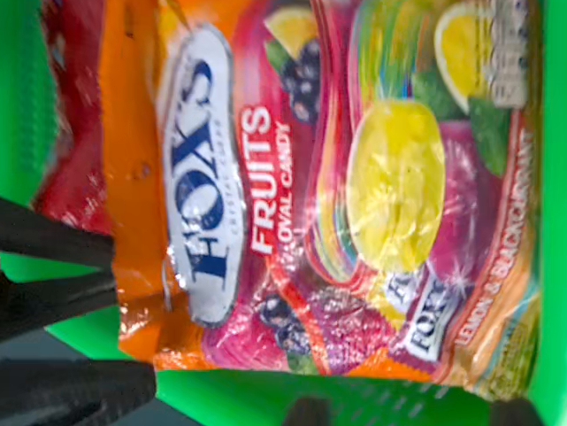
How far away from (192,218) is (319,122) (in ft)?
0.194

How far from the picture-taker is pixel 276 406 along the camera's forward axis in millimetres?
242

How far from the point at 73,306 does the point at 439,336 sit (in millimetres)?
131

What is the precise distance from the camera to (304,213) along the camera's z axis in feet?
0.641

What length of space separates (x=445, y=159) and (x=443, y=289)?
0.037 metres

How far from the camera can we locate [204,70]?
20.5 cm

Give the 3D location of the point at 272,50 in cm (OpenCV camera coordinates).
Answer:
(-0.3, -4.9, 18.9)

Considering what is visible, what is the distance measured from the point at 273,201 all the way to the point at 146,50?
0.228 ft

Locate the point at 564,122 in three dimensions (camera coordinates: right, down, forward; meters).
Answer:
(0.070, -0.021, 0.138)

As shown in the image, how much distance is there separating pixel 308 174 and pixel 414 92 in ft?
0.141

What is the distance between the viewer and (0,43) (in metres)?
0.380

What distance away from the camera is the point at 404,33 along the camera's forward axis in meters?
0.168

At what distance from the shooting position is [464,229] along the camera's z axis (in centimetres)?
17.2

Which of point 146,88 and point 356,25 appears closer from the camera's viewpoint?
point 356,25

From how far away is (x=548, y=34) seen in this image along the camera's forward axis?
0.136 m

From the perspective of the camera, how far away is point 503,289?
6.77 inches

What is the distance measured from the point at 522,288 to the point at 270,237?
0.267 feet

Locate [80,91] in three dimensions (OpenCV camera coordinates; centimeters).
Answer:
(-9.0, -5.4, 29.0)

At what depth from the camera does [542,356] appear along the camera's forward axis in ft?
0.506
